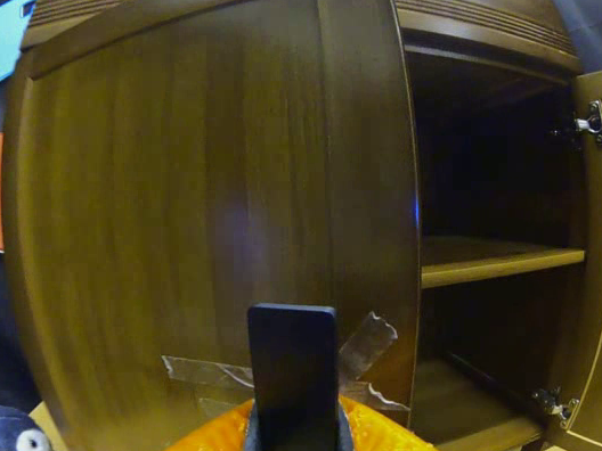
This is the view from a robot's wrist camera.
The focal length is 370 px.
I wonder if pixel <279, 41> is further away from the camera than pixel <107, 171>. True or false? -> False.
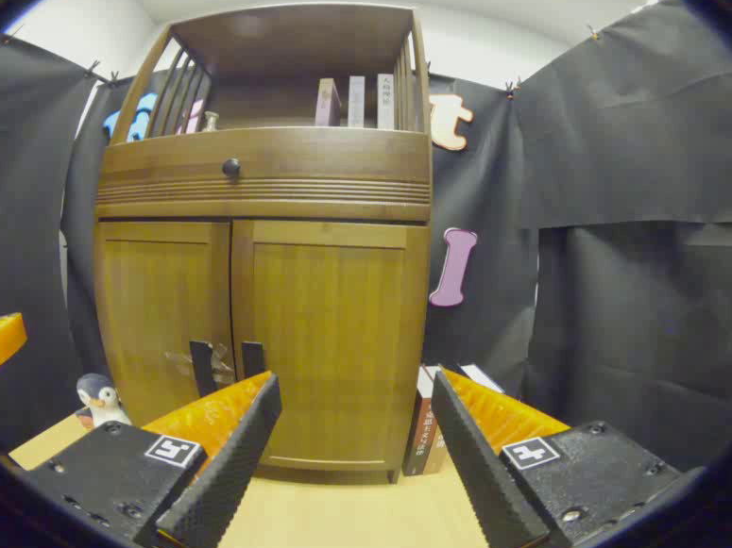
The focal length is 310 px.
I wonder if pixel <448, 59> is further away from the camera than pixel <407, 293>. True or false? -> True.
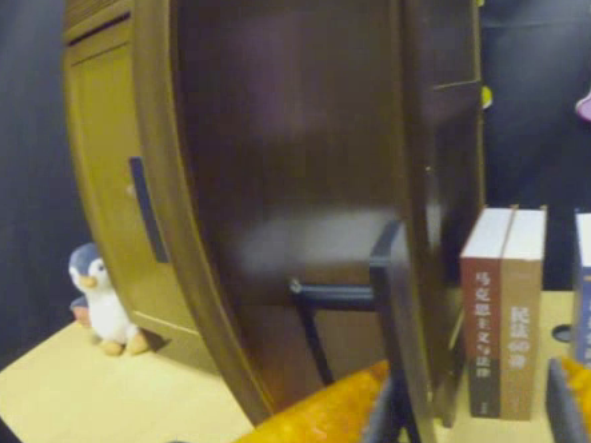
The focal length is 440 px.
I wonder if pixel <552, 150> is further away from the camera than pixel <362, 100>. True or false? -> True.
